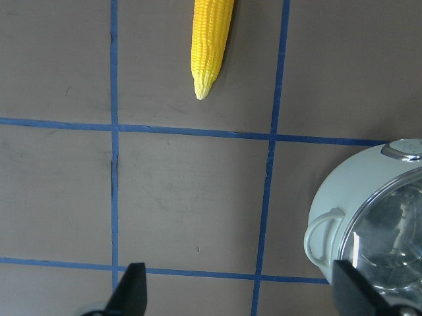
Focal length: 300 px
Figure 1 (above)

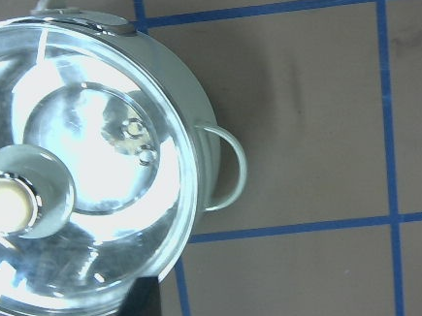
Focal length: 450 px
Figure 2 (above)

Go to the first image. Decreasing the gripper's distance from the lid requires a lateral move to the right.
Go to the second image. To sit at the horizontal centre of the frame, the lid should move right.
